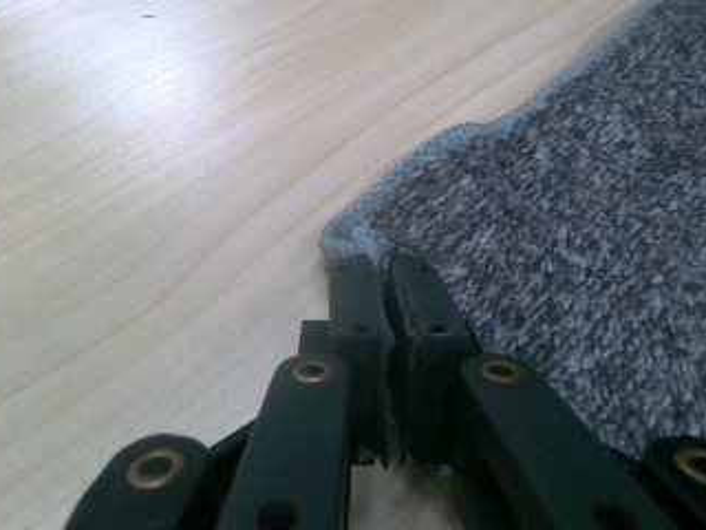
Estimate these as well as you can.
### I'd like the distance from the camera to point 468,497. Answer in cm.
7.2 centimetres.

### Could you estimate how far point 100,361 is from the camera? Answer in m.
0.106 metres.

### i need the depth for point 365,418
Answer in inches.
3.1 inches.

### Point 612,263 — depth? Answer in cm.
10.7 centimetres.

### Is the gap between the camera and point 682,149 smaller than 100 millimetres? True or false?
False.

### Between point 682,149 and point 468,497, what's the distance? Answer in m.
0.126 metres.

